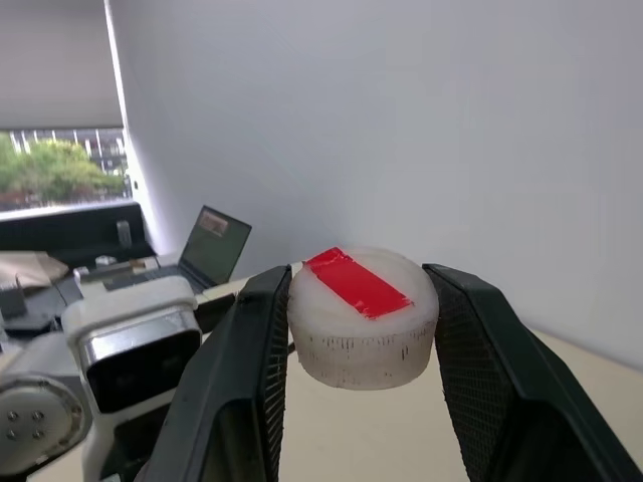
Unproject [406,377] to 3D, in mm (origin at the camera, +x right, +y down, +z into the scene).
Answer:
(18, 29, 86)

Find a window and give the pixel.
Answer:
(56, 166)

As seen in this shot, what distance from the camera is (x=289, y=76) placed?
880 millimetres

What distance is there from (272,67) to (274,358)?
0.939 m

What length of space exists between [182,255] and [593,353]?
0.863 metres

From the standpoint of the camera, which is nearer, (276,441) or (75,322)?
(276,441)

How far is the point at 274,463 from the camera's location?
0.226 ft

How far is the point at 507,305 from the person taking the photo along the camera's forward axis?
0.074 metres

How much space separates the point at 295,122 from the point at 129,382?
2.709ft

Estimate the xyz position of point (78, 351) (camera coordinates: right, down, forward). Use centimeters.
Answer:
(-8.5, 3.9, 13.8)

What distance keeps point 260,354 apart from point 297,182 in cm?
90.4

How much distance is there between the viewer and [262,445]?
6.1cm

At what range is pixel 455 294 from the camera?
0.082m

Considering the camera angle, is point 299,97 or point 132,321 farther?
point 299,97

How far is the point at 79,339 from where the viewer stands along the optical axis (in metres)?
0.137

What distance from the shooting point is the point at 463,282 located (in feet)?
0.270

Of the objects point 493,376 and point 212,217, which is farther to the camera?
point 212,217

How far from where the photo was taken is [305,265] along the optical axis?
0.102 meters
